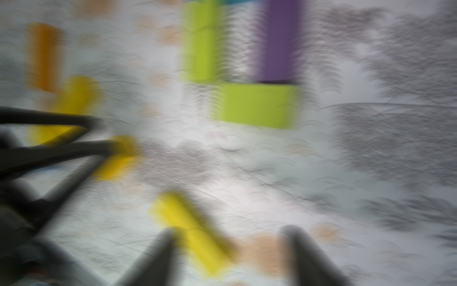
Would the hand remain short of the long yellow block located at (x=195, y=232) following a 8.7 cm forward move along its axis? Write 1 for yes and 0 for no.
0
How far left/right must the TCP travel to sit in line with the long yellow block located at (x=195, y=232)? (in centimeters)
Left by 3.5 cm
